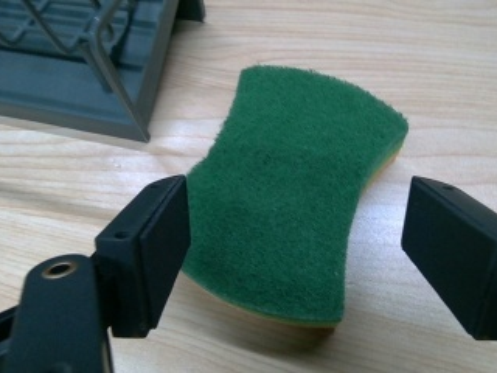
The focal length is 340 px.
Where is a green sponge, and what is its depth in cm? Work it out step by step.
Position in the image: (311, 134)
Opposite edges: (201, 162), (352, 215)
Size in the image = √((352 - 201)² + (215 - 162)²) = 160 px
Real size ≈ 5.9 cm
Distance = focal length · real size / size in the image = 340 · 5.9 / 160 = 12.5 cm
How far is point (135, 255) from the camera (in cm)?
6.6
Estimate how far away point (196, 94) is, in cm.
18.3
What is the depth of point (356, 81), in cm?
18.1
